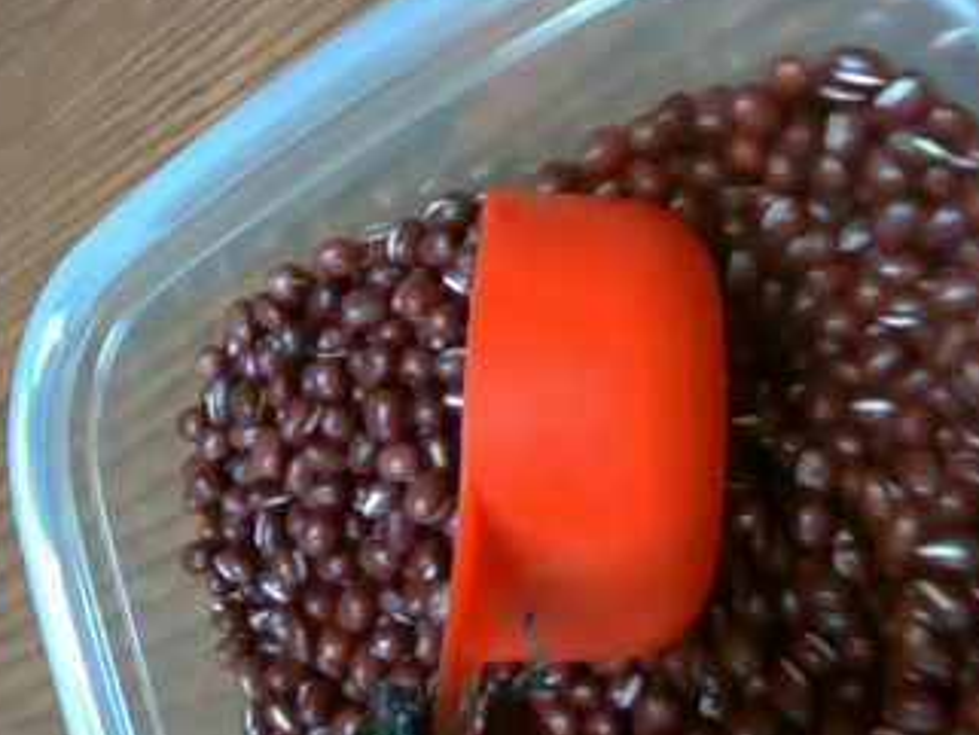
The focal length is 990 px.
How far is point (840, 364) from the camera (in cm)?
12.8
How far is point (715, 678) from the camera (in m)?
0.13
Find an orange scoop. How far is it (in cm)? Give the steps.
Pixel: (593, 425)
Edge pixels: (573, 659), (614, 204)
Span in the image = √((614 - 573)² + (659 - 204)²) = 457 px
Real span ≈ 5.6 cm
Depth = focal length × real span / span in the image = 990 × 5.6 / 457 = 12.1 cm
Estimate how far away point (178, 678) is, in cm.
24.9
